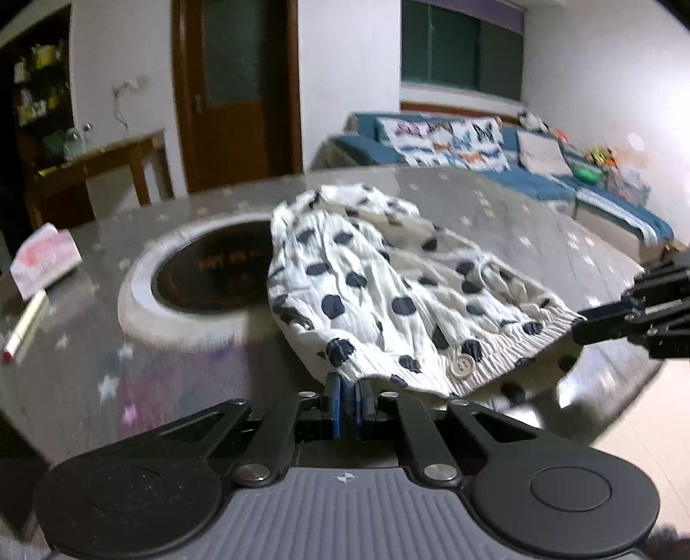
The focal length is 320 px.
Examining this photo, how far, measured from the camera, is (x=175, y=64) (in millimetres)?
1423

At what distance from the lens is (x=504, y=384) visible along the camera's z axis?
211 mm

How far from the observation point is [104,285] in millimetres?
326

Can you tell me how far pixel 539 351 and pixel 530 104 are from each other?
4.008 meters

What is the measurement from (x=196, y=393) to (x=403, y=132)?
90.02 inches

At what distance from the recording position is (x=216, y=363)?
0.234 meters

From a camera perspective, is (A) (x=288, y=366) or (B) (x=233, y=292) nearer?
(A) (x=288, y=366)

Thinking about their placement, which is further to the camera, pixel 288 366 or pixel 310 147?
pixel 310 147

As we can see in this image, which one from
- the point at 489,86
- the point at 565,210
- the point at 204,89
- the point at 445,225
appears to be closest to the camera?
the point at 445,225

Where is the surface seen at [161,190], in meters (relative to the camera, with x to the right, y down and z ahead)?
(-1.337, -0.818, 1.914)

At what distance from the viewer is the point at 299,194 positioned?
0.554m

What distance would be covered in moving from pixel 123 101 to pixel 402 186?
2143mm

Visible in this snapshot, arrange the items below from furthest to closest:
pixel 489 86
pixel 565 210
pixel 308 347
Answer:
pixel 489 86, pixel 565 210, pixel 308 347

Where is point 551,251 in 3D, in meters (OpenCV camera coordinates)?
(0.292, -0.076, 0.390)

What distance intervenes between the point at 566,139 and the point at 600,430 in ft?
11.756

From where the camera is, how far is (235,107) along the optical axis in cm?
194.9

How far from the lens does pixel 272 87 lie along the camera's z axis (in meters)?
1.944

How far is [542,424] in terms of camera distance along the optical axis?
0.185 meters

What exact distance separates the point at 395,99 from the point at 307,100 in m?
0.682

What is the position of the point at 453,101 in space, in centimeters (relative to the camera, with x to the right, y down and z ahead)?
(101.3, -197.2, 253.8)

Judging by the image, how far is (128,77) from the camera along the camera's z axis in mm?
1333

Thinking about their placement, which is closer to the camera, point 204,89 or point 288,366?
point 288,366

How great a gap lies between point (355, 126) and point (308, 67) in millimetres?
568
